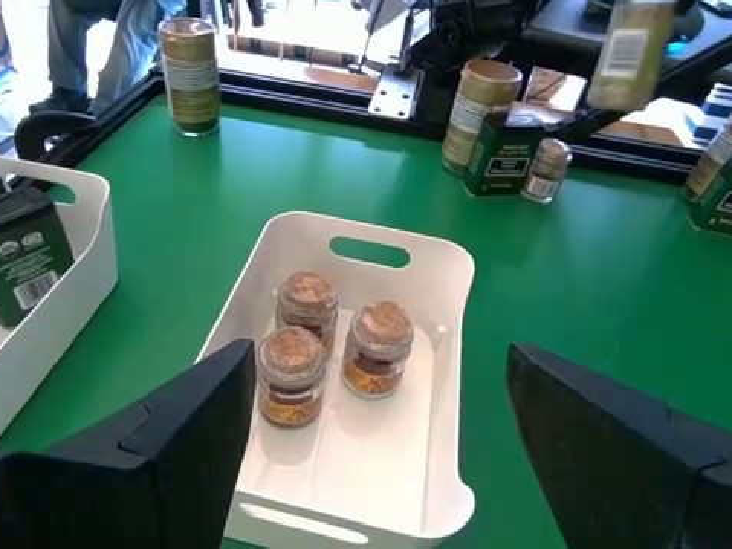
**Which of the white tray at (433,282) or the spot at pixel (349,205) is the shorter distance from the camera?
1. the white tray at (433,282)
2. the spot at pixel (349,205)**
1

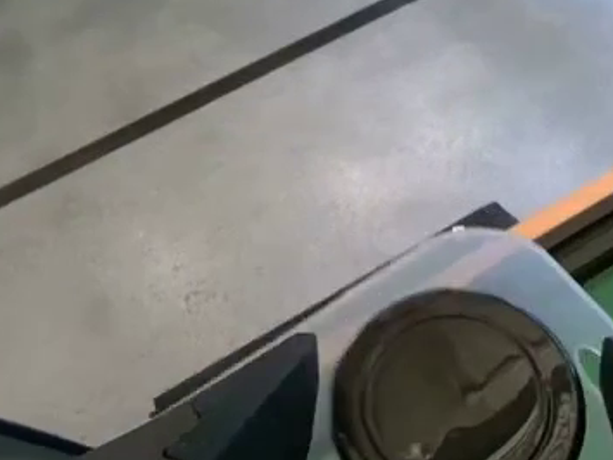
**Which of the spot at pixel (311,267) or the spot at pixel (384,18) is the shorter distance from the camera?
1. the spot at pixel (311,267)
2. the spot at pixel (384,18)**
1

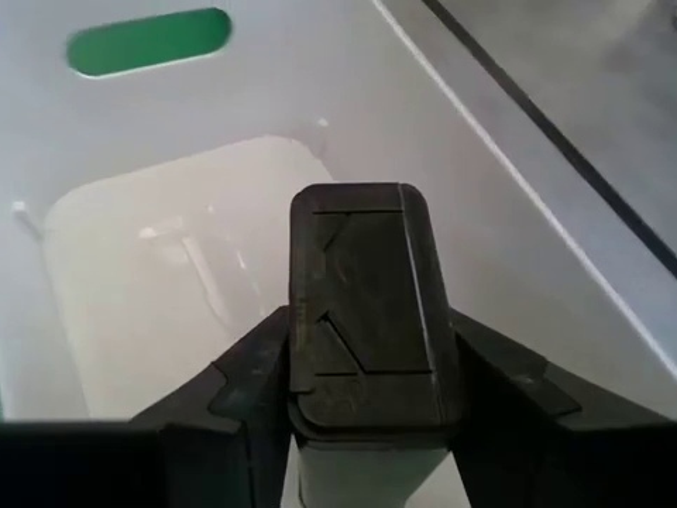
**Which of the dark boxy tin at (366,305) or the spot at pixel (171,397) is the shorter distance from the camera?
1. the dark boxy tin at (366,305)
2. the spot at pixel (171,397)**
2

